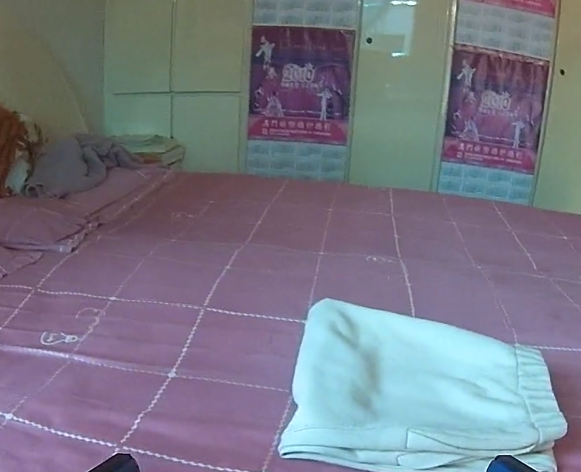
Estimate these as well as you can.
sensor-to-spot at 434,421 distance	498 mm.
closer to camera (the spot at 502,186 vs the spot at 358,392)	The spot at 358,392.
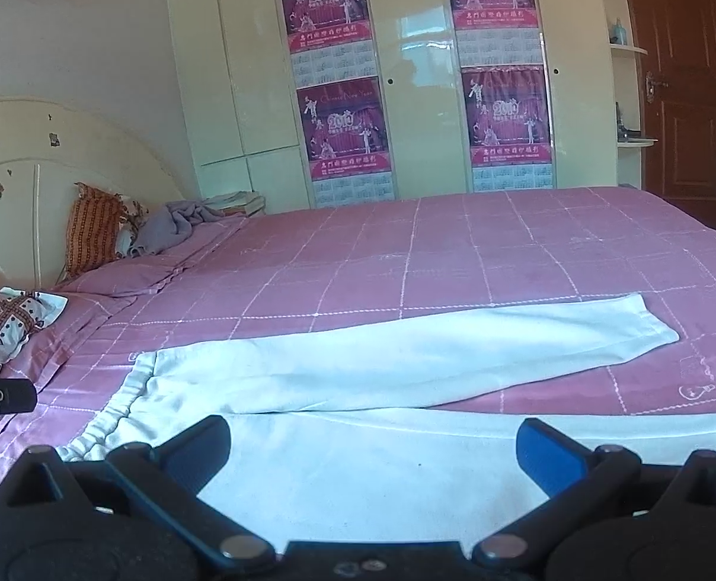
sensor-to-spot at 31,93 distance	1038 mm.
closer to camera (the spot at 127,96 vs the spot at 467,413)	The spot at 467,413.
